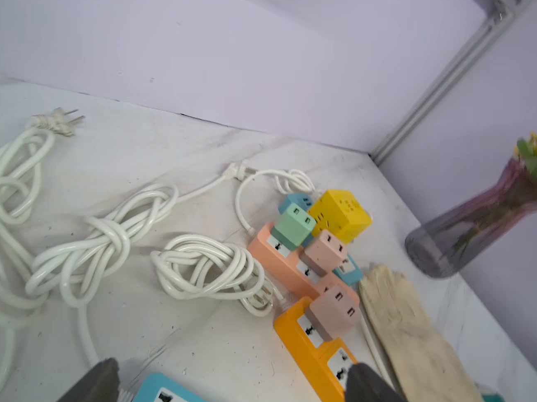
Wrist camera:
end effector to the orange power strip at pixel (326, 359) axial: 141 millimetres
the plug at pixel (323, 254) lateral side: right
viewer distance to the plug at pixel (323, 254): 352 millimetres
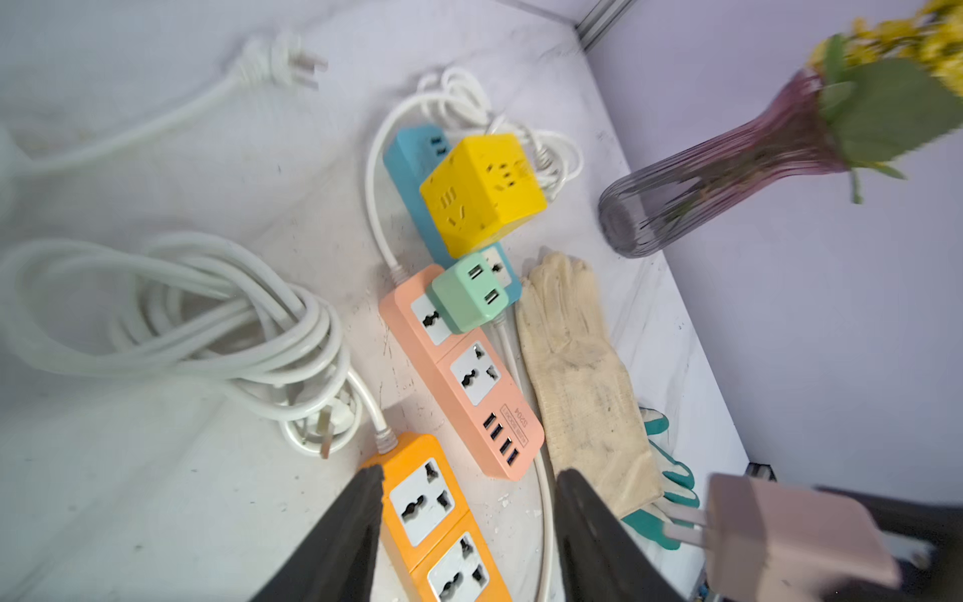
end effector to the teal plug at pixel (466, 293) axial: 127 millimetres
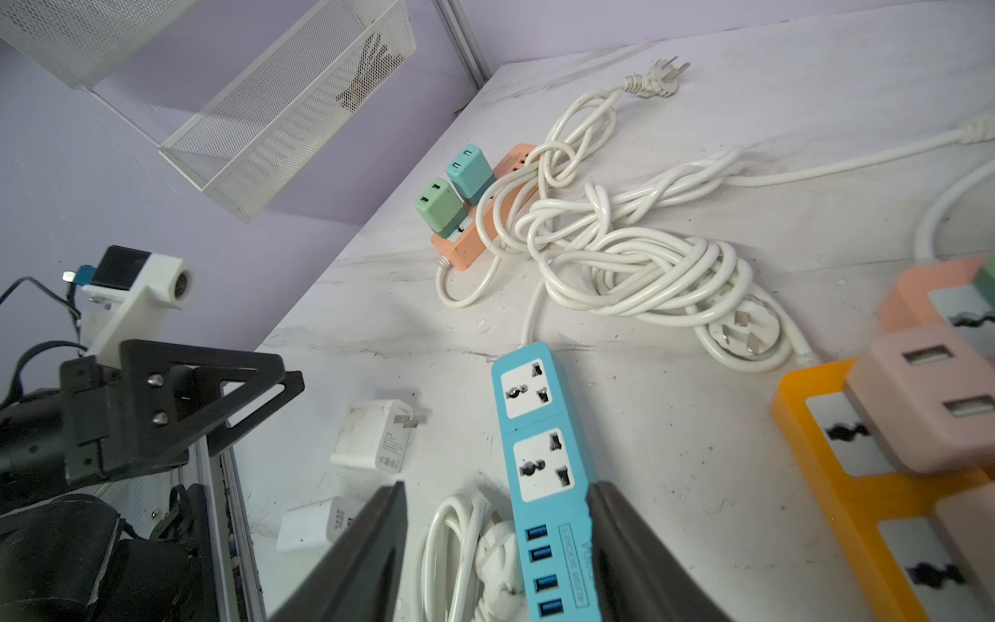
end effector to the blue power strip axial: 92 millimetres
